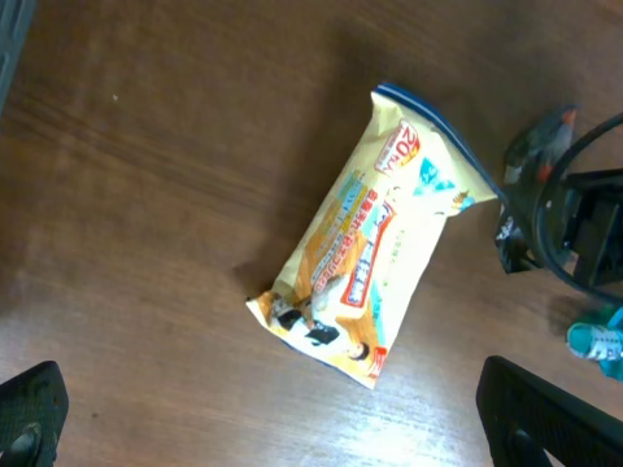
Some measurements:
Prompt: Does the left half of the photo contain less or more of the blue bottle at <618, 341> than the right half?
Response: less

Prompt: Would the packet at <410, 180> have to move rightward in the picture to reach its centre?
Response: no

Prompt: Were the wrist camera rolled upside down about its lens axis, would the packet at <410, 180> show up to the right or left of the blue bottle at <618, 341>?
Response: right

